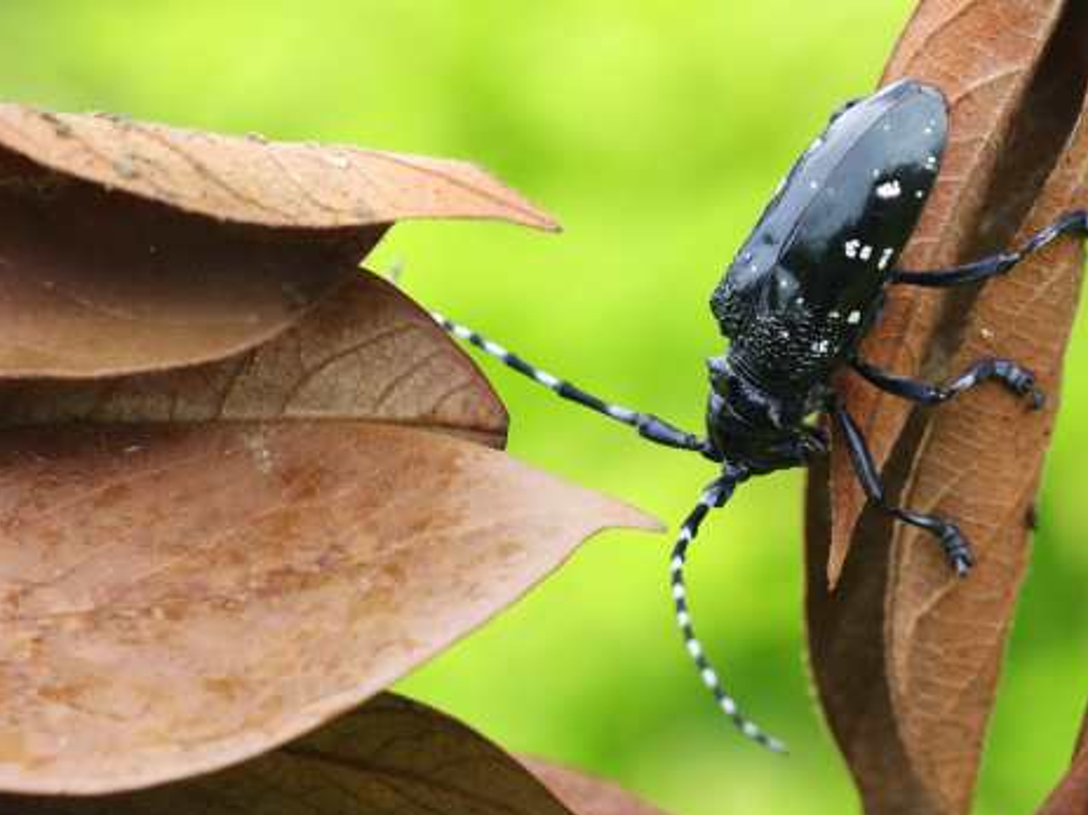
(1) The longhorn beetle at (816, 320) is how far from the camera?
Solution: From the viewpoint of this photo, the longhorn beetle at (816, 320) is 197 mm away.
